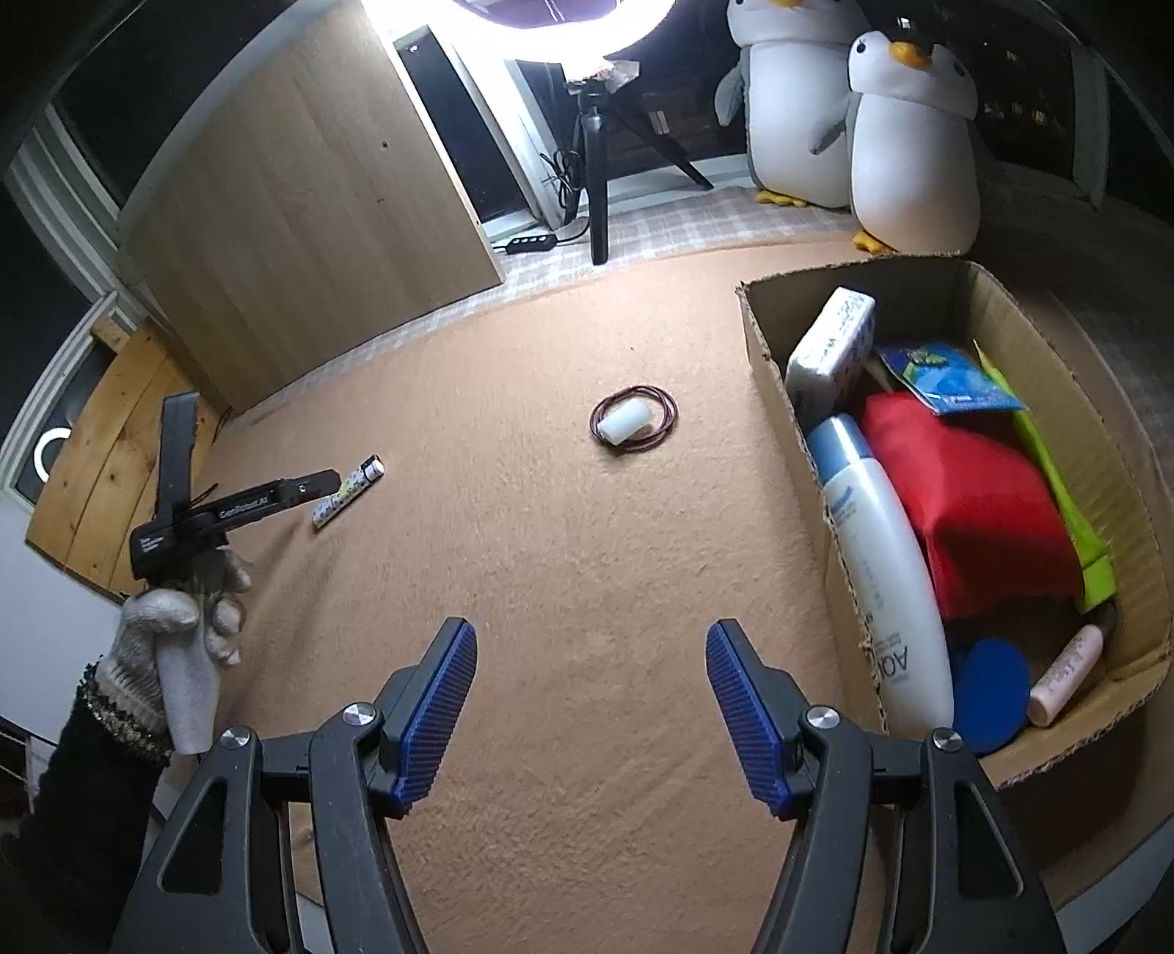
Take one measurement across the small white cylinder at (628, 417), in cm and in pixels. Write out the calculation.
True size: about 3.3 cm
Endpoints: (602, 435), (648, 405)
Apparent size = sqrt((648 - 602)^2 + (435 - 405)^2) = 55 px
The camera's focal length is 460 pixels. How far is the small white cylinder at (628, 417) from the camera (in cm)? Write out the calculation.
Distance = focal length * true size / apparent size = 460 * 3.3 / 55 = 27.6 cm
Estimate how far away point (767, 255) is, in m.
0.322
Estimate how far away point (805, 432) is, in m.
0.199
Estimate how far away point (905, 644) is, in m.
0.124
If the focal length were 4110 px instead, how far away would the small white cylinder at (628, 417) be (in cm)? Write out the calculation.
Distance = focal length * true size / apparent size = 4110 * 3.3 / 55 = 246.6 cm
